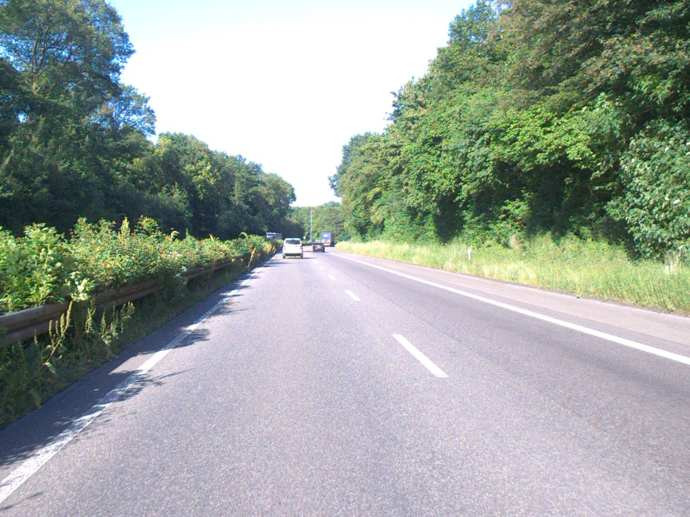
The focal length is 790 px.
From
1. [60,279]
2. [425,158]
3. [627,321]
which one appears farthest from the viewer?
[425,158]

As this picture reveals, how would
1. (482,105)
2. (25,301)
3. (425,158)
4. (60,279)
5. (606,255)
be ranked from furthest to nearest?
1. (425,158)
2. (482,105)
3. (606,255)
4. (60,279)
5. (25,301)

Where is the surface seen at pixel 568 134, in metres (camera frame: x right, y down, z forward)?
(8.16, -4.35, 29.23)

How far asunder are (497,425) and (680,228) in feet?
63.3

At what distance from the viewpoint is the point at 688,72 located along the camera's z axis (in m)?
25.5

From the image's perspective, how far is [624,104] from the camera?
24.6m

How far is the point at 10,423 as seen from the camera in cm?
645

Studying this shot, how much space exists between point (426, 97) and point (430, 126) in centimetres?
2033

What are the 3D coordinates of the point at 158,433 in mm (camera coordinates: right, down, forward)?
(-1472, 1317, 6209)

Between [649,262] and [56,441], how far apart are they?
850 inches

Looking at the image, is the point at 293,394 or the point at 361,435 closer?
the point at 361,435

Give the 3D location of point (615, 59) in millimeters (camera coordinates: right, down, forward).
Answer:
(7790, -5473, 22956)

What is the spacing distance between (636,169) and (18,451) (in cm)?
2398

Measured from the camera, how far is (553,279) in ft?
87.1

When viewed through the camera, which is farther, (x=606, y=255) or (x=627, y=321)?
(x=606, y=255)

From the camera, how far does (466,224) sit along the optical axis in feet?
179

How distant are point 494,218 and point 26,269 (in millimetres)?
40237

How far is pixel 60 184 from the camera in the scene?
58.8 metres

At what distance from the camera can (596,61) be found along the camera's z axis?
2394cm

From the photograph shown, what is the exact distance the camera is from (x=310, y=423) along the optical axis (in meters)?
6.67

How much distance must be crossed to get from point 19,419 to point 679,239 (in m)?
21.6

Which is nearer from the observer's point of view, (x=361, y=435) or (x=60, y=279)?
(x=361, y=435)

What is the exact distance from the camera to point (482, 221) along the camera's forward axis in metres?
50.1
